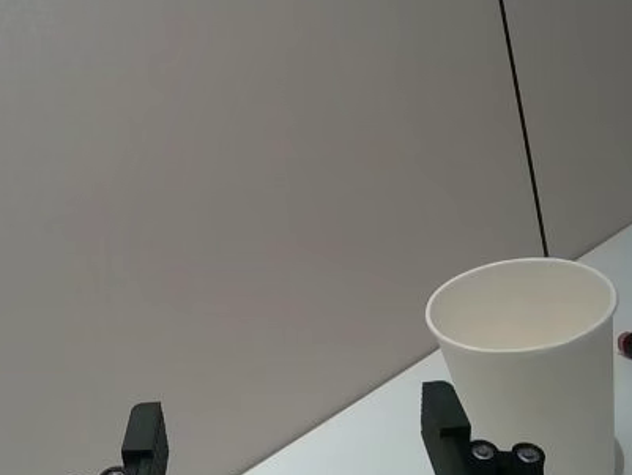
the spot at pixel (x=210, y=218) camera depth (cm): 38.0
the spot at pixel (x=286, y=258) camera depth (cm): 41.3
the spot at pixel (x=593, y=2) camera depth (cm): 52.1
